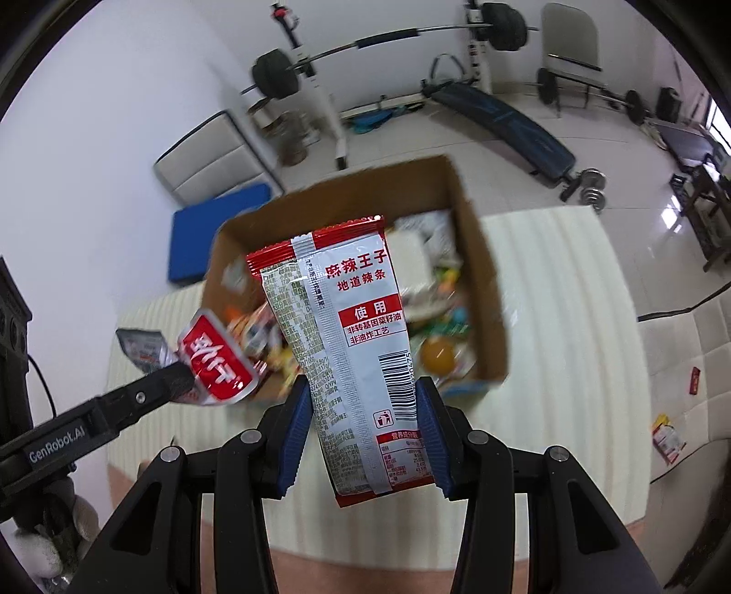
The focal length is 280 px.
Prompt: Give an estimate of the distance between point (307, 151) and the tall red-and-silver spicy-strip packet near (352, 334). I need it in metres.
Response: approx. 1.990 m

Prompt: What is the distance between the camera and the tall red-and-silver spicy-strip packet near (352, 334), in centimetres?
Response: approx. 10.5 cm

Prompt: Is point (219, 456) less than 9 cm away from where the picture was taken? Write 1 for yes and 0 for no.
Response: 1

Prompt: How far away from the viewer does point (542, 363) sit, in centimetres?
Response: approx. 27.4 cm

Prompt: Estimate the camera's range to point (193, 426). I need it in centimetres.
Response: approx. 39.5 cm

